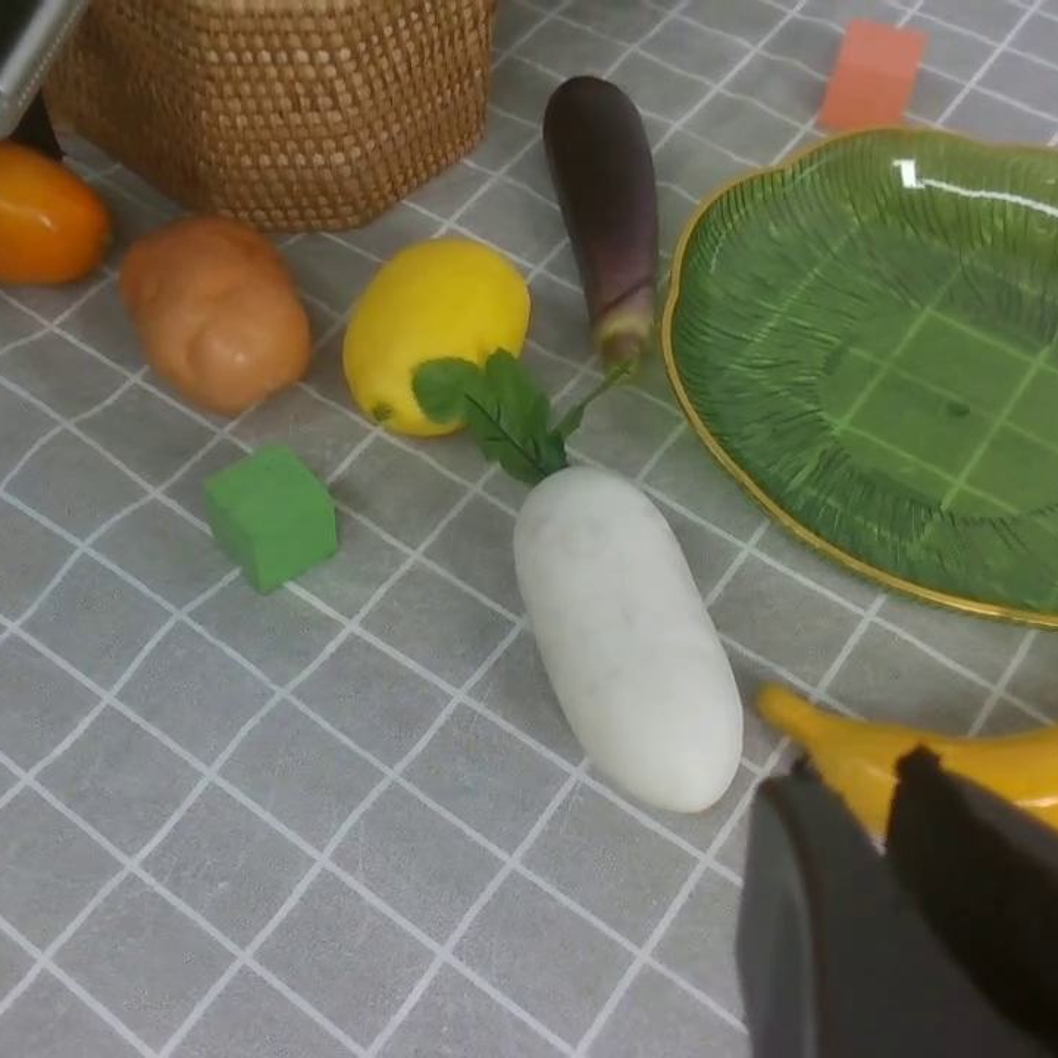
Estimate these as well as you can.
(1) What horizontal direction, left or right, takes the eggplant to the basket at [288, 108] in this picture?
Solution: left
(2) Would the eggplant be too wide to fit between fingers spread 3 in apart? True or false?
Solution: False
